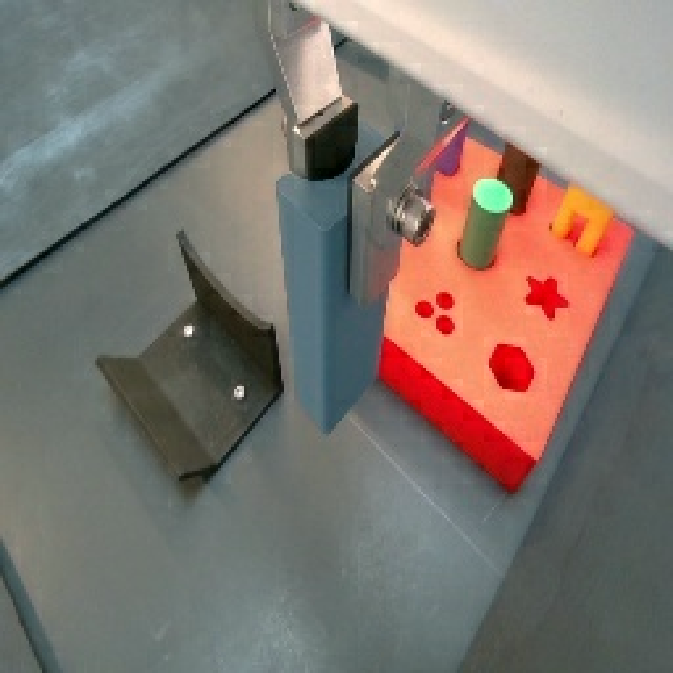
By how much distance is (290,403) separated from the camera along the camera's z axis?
36.7 centimetres

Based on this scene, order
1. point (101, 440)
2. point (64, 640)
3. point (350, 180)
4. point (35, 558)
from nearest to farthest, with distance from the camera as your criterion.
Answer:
point (350, 180), point (64, 640), point (35, 558), point (101, 440)

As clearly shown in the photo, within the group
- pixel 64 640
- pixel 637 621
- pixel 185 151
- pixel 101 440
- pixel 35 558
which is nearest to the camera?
pixel 637 621

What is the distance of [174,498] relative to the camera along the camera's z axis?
1.081ft

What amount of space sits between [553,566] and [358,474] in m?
0.145

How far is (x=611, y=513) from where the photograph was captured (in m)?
0.275

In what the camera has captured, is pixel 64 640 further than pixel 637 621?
Yes

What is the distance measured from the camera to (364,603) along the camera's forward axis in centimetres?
29.4

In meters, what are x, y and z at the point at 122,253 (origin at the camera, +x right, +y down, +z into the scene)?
(-0.229, -0.069, 0.453)

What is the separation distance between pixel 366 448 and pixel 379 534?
0.055 metres

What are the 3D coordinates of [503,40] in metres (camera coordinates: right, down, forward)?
(0.028, -0.036, 0.066)

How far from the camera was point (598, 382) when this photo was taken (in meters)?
0.370

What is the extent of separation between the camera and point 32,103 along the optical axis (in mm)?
441

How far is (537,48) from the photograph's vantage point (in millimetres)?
63

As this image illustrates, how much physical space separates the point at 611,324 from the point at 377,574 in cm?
29.6

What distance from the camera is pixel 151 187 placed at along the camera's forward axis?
1.645ft

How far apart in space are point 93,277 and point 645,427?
518 millimetres

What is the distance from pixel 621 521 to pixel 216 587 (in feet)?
0.920

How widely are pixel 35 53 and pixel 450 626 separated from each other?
0.577 meters

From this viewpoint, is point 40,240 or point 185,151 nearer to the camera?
point 40,240

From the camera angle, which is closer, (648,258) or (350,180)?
(350,180)

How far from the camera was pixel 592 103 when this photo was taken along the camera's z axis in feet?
0.197

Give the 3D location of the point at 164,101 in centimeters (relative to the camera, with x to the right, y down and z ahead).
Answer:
(-20.6, -22.2, 51.1)
